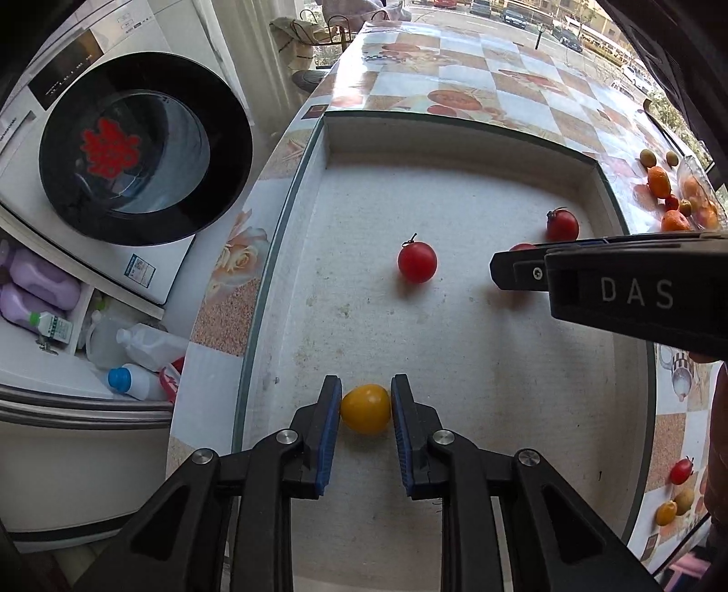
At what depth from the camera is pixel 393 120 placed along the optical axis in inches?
6.08

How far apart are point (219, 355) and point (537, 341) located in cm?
17.8

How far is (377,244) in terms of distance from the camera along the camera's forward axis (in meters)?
0.154

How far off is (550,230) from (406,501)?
17.2cm

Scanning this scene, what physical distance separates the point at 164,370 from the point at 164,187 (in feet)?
1.443

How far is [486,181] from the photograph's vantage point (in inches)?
6.51

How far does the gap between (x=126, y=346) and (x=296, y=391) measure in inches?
27.20

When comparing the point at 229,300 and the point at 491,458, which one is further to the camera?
the point at 229,300

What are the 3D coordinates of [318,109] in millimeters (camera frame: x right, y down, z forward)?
(-45, -186, 208)

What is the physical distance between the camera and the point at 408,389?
4.14 inches

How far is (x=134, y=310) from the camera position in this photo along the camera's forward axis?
2.137 ft

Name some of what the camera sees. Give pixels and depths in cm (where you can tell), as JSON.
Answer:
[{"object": "washing machine", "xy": [136, 155]}, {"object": "white shallow box", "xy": [455, 137], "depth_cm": 15.8}, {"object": "yellow cherry tomato", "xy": [366, 409], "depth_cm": 10.8}]

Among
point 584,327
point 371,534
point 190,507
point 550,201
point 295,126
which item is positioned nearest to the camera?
point 190,507

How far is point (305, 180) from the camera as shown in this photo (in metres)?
0.143

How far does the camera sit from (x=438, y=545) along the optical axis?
0.330 feet

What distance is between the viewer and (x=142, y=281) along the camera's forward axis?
0.618 metres

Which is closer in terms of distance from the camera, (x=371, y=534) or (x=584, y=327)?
(x=371, y=534)

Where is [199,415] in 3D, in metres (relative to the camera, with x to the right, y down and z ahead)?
(-0.097, 0.060, 0.135)
